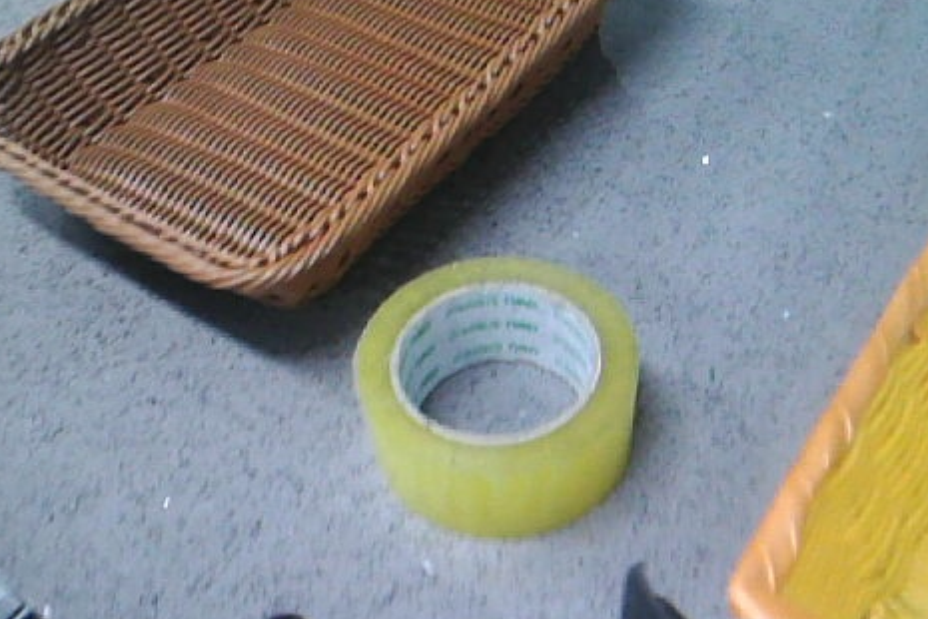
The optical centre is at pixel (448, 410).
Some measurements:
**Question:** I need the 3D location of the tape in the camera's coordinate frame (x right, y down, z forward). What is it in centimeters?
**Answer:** (2.1, -4.2, 41.0)

